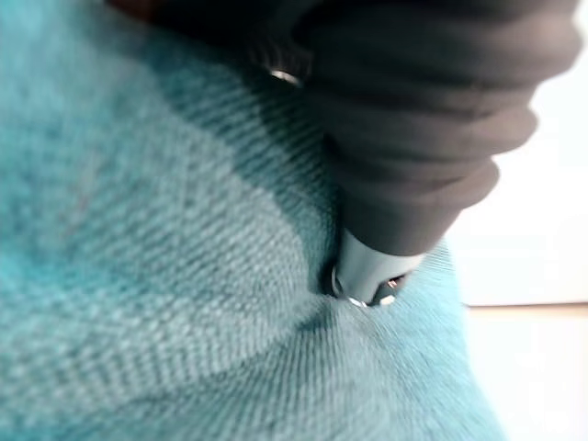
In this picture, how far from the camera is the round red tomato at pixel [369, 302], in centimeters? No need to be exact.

Not in frame

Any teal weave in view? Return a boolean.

True

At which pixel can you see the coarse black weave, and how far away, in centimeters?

Not in this picture

